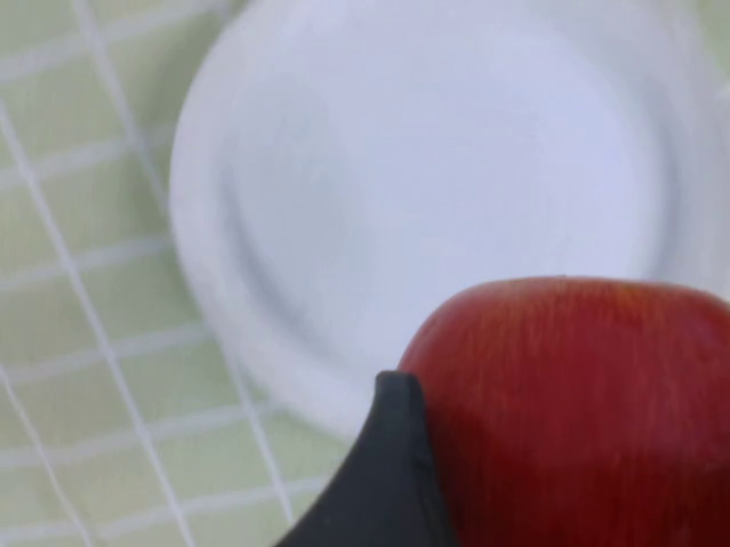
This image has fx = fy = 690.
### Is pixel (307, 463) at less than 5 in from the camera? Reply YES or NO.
NO.

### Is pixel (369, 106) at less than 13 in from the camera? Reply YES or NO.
YES.

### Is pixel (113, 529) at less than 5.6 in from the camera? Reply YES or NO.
NO.

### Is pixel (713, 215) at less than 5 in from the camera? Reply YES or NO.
NO.

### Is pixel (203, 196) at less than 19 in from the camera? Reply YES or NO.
YES.

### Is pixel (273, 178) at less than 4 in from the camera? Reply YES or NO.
NO.

